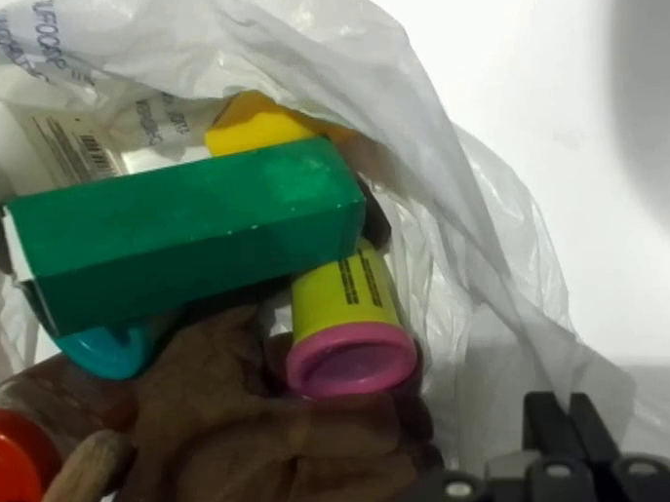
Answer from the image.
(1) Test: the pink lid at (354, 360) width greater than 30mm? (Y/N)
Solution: Y.
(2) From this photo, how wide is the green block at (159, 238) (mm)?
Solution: Roughly 44mm.
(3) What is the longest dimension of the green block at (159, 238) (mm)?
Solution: Roughly 112mm.
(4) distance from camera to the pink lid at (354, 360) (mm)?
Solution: Roughly 276mm.
